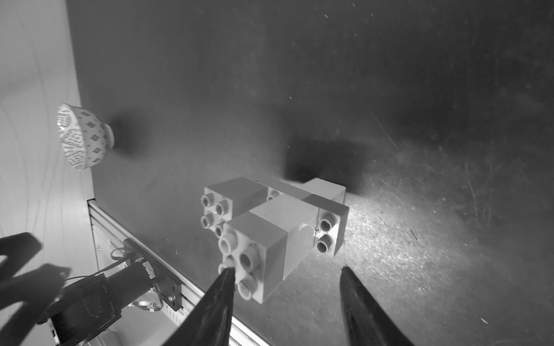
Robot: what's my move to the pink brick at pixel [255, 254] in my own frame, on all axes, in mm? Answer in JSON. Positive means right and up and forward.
{"right_mm": -14, "up_mm": 8, "forward_mm": 7}
